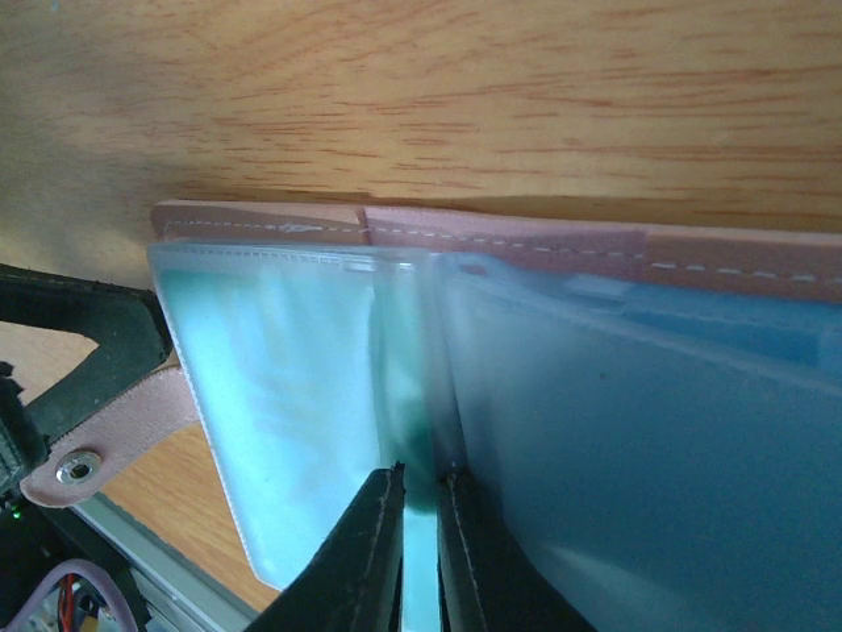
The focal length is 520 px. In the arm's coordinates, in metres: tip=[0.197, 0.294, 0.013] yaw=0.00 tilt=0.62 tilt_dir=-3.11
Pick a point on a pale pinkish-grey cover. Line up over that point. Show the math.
Pale pinkish-grey cover: at (500, 237)
Going straight down, the gripper lands at: (420, 495)
Offset right in the picture ≈ 0.011 m
Offset up in the picture ≈ 0.051 m
Picture right, in the arm's axes = (cos(yaw), sin(yaw)) = (cos(0.00), sin(0.00)) = (1.000, 0.000)
Picture up, in the arm's axes = (-sin(yaw), cos(yaw)) = (0.000, 1.000)
Move = offset right * picture right + offset up * picture up = 0.011 * (1.000, 0.000) + 0.051 * (0.000, 1.000) = (0.011, 0.051) m
Target = tip + move = (0.197, 0.294) + (0.011, 0.051) = (0.208, 0.345) m
Length of the move = sqrt(0.011^2 + 0.051^2) = 0.052 m
Lined up before moving (within 0.02 m)? 0.052 >= 0.02, so no
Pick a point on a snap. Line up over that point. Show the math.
Snap: at (78, 468)
Going straight down, the gripper lands at: (420, 495)
Offset right in the picture ≈ -0.079 m
Offset up in the picture ≈ -0.014 m, after correcting for the viewing angle (in raw pixels, the point is above the landing spot)
Picture right, in the arm's axes = (cos(yaw), sin(yaw)) = (cos(0.00), sin(0.00)) = (1.000, 0.000)
Picture up, in the arm's axes = (-sin(yaw), cos(yaw)) = (0.000, 1.000)
Move = offset right * picture right + offset up * picture up = -0.079 * (1.000, 0.000) + (-0.014) * (0.000, 1.000) = (-0.079, -0.014) m
Target = tip + move = (0.197, 0.294) + (-0.079, -0.014) = (0.118, 0.280) m
Length of the move = sqrt((-0.079)^2 + (-0.014)^2) = 0.080 m
Lined up before moving (within 0.02 m)? 0.080 >= 0.02, so no
